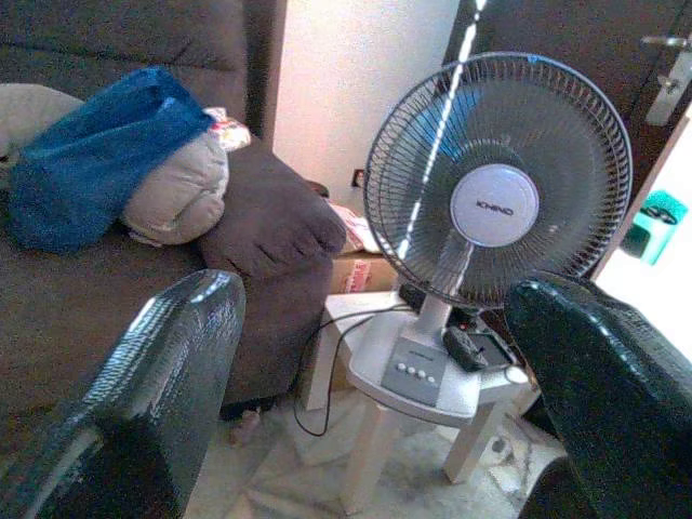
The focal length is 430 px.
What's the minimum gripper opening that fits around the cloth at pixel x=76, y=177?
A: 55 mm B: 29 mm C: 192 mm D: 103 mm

C

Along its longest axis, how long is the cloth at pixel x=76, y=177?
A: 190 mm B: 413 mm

B

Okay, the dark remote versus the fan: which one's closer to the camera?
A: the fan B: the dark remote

A

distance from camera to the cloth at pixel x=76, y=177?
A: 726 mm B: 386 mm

A

